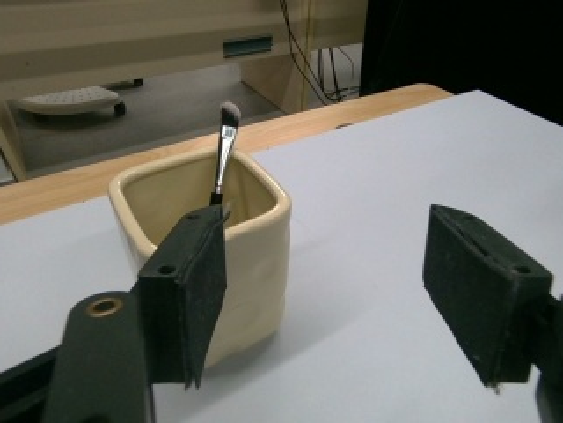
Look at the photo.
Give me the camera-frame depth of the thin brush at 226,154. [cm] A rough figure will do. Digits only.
23
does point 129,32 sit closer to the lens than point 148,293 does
nope
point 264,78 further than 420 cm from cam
nope
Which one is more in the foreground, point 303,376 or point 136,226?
point 136,226
